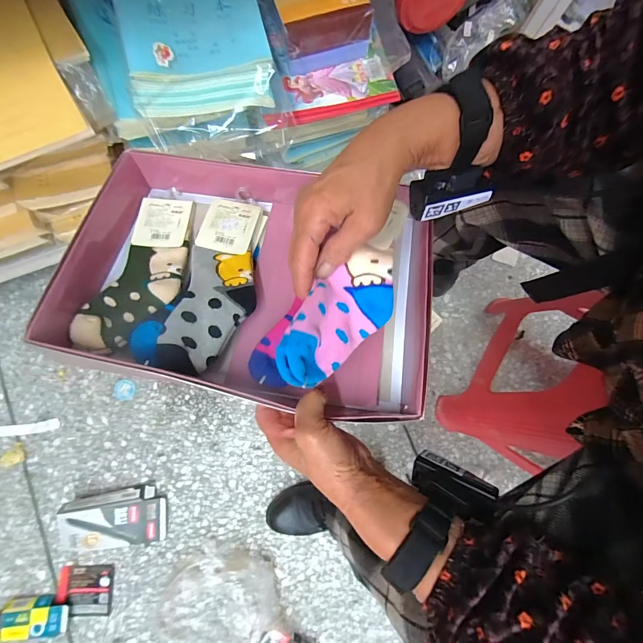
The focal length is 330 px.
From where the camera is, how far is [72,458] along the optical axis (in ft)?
2.340

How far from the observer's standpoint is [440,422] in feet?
2.496

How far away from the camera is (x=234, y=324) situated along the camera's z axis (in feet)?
1.116

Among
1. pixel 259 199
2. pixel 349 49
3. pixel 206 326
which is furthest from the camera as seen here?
pixel 349 49

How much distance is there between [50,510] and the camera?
0.689 meters

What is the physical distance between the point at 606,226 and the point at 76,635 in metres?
1.089

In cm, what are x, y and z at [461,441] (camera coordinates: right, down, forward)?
(31.4, 26.9, 75.1)

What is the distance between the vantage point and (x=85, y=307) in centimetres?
34.8

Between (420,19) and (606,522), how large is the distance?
0.752 meters

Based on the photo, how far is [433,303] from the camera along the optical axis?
816 millimetres

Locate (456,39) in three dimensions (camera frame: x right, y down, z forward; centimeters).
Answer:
(24.4, -51.1, 60.6)

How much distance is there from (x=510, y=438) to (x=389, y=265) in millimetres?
445

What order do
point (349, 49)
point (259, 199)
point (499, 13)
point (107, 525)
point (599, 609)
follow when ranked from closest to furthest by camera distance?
1. point (599, 609)
2. point (259, 199)
3. point (349, 49)
4. point (499, 13)
5. point (107, 525)

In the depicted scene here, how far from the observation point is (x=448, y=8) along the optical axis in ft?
1.868

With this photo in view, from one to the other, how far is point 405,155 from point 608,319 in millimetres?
256

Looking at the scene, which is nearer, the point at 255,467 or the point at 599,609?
the point at 599,609

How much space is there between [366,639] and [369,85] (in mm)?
1025

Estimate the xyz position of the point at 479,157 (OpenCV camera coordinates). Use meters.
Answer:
(0.131, -0.136, 0.277)

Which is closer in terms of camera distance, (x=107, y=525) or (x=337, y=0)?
(x=337, y=0)

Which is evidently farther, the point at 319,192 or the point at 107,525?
the point at 107,525

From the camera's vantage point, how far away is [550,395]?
491mm

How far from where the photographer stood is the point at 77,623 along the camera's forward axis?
660 millimetres

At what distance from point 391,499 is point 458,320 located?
604mm
